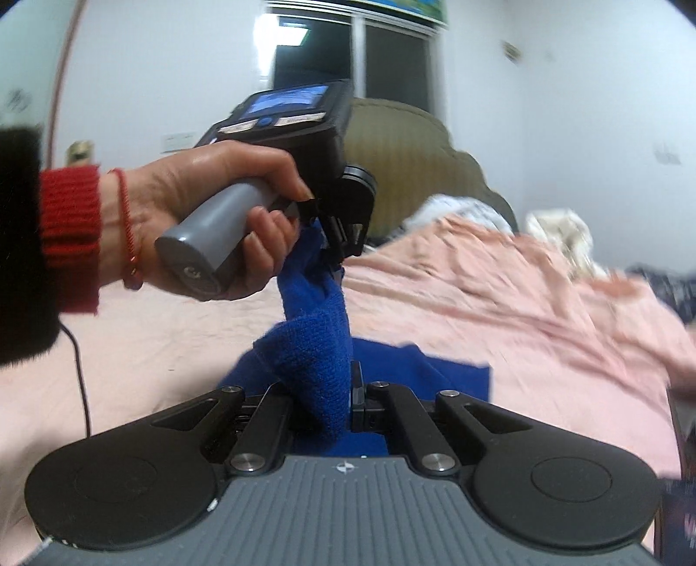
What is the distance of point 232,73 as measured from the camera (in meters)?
1.292

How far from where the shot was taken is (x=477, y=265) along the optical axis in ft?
2.153

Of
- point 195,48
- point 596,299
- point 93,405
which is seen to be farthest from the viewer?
point 195,48

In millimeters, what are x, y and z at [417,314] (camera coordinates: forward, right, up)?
(488, 113, -33)

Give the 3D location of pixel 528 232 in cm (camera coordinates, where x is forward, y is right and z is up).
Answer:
(69.3, 45.2, 14.6)

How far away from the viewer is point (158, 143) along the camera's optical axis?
1.250 metres

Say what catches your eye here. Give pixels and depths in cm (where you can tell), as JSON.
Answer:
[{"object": "pink bedspread", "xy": [479, 314], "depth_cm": 44.9}, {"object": "black cable", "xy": [81, 383]}, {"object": "small blue knit garment", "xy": [313, 348]}]

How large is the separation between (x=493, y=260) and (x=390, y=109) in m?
1.271

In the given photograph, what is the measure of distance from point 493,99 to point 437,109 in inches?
19.32

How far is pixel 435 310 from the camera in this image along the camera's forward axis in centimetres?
49.4

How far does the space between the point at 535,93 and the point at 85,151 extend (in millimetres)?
2690

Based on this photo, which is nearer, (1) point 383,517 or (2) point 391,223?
(1) point 383,517

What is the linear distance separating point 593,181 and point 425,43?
1.342 metres

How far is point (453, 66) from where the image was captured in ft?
5.281

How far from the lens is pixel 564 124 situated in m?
1.539

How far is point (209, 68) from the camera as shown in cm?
123.9

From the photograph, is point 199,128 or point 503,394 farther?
point 199,128

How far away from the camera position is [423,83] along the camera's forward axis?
163.1 centimetres
